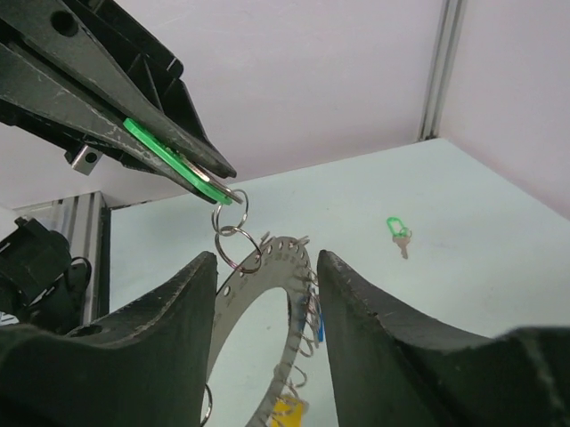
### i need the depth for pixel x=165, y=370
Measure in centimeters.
7.4 cm

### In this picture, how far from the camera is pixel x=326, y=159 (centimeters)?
86.6 cm

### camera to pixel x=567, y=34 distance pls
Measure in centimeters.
56.3 cm

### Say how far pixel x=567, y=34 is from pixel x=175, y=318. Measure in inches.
27.6 in

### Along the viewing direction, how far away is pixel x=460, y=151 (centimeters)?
79.3 cm

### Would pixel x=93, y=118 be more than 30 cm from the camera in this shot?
no

